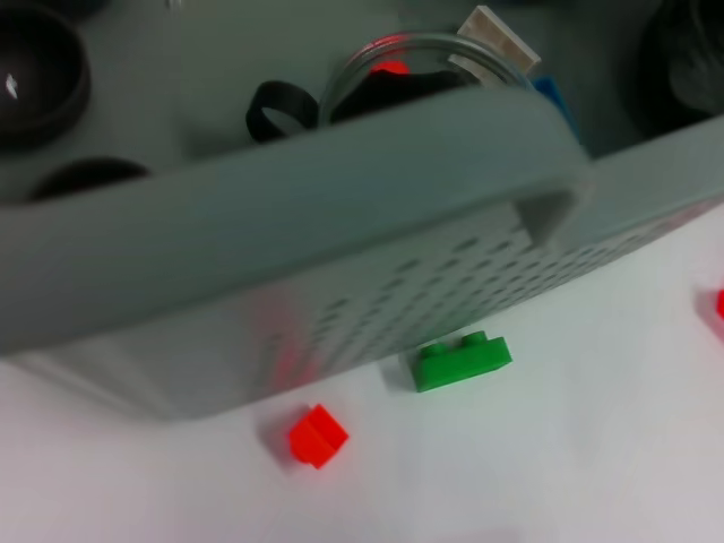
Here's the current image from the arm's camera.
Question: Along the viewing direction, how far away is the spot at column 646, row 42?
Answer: 27.0 cm.

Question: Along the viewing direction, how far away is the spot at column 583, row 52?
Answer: 29.7 cm.

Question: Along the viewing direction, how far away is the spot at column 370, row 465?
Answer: 23.6 cm.

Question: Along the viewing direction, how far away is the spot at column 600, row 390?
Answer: 25.7 cm.

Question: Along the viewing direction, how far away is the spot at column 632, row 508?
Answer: 24.6 cm.

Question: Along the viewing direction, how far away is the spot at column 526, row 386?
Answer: 25.3 cm.

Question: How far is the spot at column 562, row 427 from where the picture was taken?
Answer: 25.1 cm.

